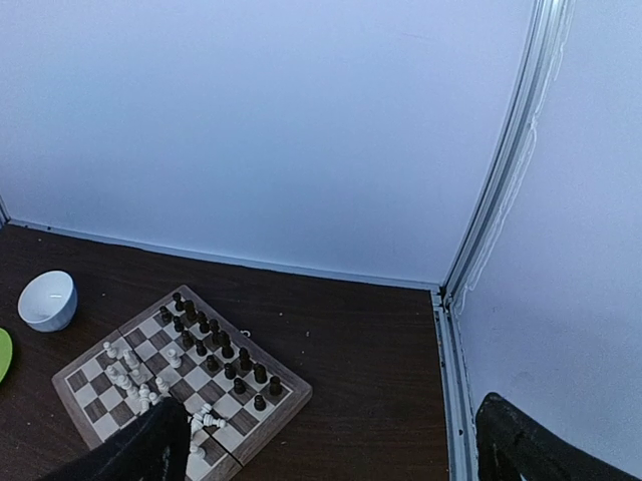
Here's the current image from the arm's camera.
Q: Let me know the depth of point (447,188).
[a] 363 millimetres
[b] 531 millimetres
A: b
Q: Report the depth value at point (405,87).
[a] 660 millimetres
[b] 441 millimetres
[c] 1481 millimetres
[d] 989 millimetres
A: b
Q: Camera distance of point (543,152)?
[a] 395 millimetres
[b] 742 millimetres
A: a
